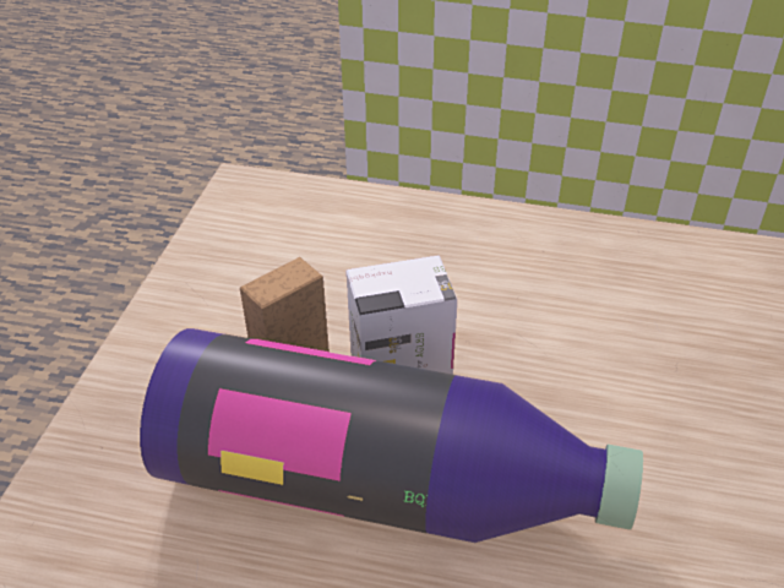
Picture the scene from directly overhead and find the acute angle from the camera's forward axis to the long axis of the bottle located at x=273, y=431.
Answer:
75°
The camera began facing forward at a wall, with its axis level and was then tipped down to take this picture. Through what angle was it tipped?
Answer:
43°
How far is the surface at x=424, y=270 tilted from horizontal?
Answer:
0°
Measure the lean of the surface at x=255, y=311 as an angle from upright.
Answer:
1°
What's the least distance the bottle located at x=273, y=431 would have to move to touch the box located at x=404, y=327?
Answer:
0.5 cm
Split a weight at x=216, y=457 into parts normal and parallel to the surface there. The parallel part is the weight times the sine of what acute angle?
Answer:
70°
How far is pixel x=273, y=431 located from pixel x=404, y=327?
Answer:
7.3 cm
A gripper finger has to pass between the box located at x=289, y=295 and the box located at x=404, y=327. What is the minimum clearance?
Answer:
1.2 cm
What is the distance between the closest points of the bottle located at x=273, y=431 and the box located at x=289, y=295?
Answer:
0.7 cm
